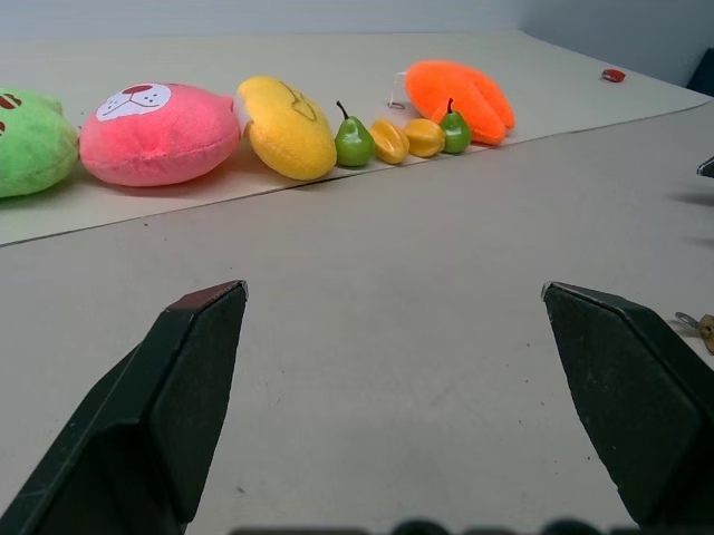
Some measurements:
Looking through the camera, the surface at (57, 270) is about 224 millimeters away.
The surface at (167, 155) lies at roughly 263 millimeters from the camera.
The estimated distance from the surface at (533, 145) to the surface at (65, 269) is 388 millimeters.
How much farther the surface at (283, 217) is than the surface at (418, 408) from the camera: 106 millimeters.
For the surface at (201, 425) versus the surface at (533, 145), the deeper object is the surface at (533, 145).
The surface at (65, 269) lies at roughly 225 millimeters from the camera.
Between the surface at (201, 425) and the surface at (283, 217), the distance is 213 millimeters.
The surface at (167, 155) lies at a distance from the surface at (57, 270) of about 89 millimeters.
